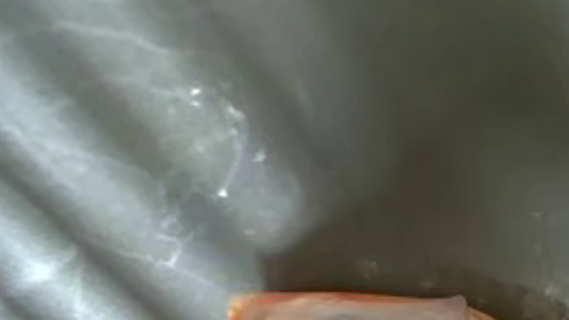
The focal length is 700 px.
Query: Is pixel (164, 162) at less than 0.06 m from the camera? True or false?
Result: false
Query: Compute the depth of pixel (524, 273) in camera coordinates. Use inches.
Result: 3.0 in
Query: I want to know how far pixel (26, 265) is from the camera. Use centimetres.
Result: 8.7 cm
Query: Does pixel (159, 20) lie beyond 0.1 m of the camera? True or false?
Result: false
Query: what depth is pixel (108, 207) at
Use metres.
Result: 0.082 m
